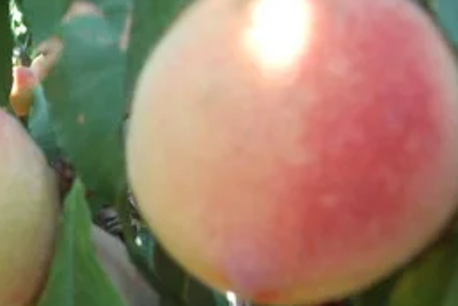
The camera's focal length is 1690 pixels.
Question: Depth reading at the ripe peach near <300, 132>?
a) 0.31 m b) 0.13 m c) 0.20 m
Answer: a) 0.31 m

